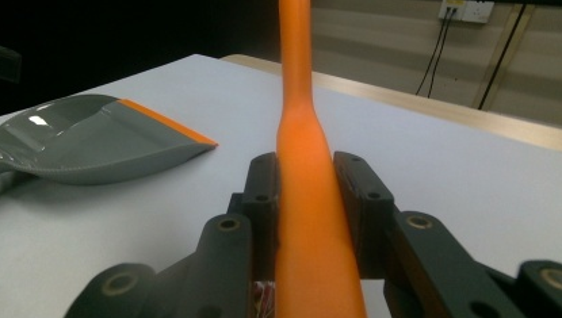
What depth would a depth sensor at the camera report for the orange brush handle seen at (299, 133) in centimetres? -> 9.7 centimetres
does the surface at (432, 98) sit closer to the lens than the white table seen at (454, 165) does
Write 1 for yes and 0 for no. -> 0
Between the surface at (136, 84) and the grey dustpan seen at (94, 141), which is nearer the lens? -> the grey dustpan seen at (94, 141)
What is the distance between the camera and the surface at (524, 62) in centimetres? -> 109.7 centimetres
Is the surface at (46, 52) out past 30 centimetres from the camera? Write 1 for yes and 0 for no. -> 1
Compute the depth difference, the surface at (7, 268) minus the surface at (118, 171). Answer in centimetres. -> -5.1 centimetres
